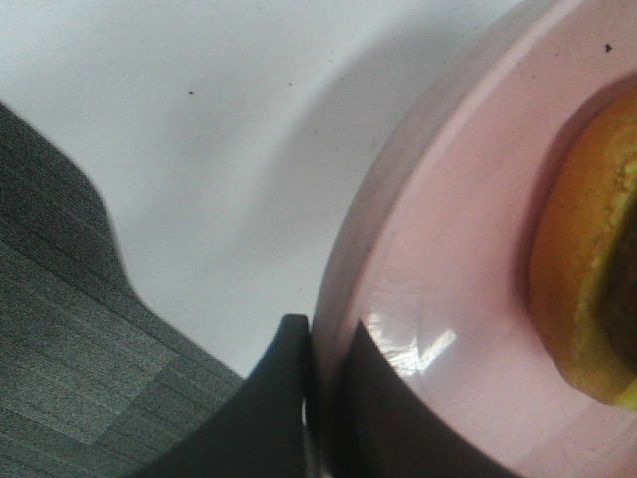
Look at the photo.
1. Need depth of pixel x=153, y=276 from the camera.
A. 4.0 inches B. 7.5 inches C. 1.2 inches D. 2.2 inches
B
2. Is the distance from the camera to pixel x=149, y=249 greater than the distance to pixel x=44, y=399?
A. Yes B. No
B
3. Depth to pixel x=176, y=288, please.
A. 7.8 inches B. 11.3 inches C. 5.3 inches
A
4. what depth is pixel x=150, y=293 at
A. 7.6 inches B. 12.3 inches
A
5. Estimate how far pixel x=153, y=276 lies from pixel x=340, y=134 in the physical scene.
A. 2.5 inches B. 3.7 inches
B
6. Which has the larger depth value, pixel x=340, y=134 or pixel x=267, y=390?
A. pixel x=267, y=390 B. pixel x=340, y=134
B
